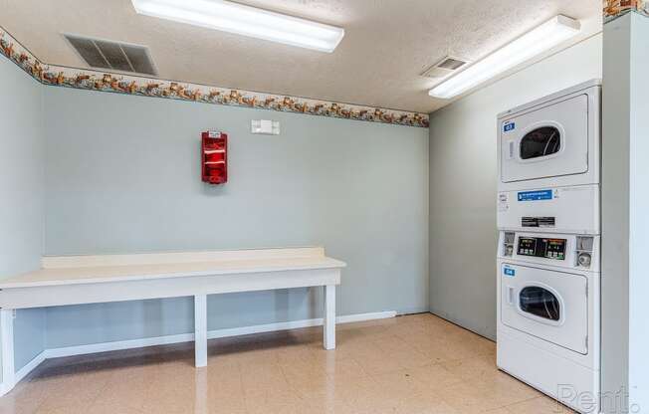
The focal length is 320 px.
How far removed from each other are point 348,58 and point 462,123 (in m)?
1.76

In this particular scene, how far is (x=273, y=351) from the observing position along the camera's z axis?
315 cm

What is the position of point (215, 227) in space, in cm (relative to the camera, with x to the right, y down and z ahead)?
(-118, 22, 347)

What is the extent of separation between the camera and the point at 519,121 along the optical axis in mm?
2572

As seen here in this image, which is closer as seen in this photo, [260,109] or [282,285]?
[282,285]

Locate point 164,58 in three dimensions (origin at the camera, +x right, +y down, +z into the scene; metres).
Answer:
(-1.40, -1.31, 2.81)

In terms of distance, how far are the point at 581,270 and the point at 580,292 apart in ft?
0.47

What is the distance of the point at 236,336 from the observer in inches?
138

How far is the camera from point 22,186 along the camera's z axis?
2686 mm

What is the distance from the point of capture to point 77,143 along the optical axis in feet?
10.1

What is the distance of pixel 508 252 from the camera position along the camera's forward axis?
2.69m

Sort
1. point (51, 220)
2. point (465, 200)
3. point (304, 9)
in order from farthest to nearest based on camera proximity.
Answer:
point (465, 200) → point (51, 220) → point (304, 9)

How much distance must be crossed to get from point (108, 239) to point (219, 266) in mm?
1151

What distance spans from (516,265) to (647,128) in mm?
1213

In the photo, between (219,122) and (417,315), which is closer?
(219,122)

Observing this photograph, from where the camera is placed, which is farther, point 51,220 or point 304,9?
point 51,220

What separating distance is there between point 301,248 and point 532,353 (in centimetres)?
236

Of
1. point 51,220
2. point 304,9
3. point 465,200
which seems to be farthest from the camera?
point 465,200

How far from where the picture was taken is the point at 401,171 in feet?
14.0

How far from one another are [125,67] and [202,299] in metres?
2.26

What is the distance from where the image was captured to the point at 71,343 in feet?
10.0

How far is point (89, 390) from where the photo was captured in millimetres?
2475

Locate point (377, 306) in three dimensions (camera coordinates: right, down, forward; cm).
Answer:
(68, 127, 411)
